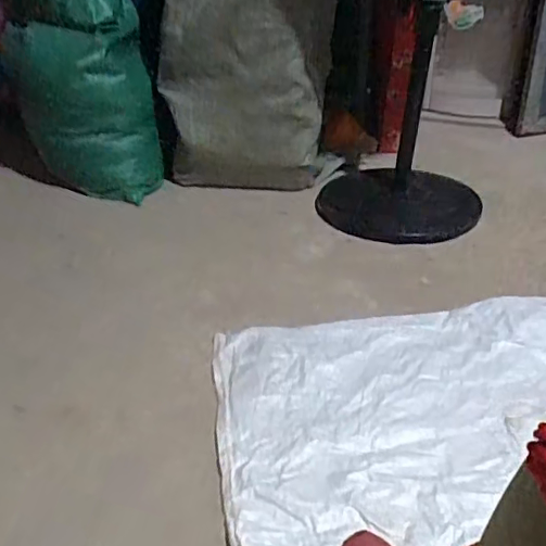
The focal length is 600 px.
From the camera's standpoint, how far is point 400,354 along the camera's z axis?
101.0 centimetres

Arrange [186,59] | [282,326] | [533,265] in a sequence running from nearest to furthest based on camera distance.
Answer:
[282,326], [533,265], [186,59]

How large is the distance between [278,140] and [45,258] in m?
0.626

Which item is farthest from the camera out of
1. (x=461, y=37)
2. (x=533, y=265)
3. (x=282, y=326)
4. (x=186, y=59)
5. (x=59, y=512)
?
(x=461, y=37)

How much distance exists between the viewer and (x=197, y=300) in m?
1.179

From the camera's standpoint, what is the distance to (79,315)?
43.27 inches

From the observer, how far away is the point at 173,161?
161.8 cm

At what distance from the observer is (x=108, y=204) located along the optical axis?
153.5cm

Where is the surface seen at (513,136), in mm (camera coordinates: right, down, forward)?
(771, -438, 1903)

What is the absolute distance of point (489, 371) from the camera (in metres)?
0.971

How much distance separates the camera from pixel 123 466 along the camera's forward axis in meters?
0.830

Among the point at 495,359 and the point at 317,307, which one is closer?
the point at 495,359

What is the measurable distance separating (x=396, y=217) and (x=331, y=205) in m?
0.167

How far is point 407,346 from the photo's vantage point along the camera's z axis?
3.370ft

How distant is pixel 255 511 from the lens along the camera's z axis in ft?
2.461

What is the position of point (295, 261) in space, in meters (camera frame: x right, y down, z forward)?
(0.049, -0.026, 1.287)

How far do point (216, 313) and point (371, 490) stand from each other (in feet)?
1.565

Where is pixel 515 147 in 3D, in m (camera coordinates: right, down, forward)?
(0.743, -0.387, 1.826)

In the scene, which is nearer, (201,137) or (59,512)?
(59,512)

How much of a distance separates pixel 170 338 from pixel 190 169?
682 mm

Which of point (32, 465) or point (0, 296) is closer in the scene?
point (32, 465)

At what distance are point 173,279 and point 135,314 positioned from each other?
141mm

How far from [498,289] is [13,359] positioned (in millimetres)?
901
